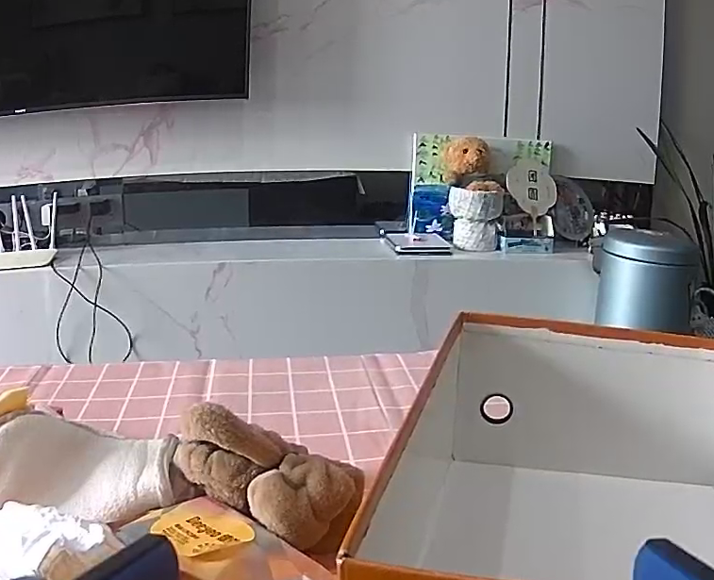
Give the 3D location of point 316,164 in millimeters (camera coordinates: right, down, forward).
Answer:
(-111, -340, 1893)

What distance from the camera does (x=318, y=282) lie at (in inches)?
66.94

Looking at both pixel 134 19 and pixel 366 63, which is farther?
pixel 366 63

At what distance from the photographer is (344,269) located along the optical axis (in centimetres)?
170.1

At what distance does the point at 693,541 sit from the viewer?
393 mm

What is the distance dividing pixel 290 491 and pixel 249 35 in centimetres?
153.5

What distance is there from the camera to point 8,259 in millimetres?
1674

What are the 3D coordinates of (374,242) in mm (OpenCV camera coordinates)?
(46, -125, 1872)

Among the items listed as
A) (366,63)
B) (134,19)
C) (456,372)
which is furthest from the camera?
(366,63)

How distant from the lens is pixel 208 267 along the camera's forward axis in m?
1.661

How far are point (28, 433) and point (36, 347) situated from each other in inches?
52.45

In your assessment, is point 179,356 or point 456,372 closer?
point 456,372

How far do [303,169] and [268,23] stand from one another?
41.3 cm

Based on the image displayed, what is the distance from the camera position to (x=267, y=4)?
1.770 metres

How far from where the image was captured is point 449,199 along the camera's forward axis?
6.217ft

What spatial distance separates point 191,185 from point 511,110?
898 mm

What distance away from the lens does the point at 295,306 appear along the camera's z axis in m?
1.708

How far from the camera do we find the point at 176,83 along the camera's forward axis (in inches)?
66.87

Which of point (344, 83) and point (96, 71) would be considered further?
point (344, 83)

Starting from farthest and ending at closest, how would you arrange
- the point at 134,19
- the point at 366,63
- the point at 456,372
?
the point at 366,63, the point at 134,19, the point at 456,372

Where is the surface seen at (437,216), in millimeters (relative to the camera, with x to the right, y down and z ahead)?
(217, -203, 1929)

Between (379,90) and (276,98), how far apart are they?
27.4cm

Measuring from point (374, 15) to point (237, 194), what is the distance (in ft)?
1.995
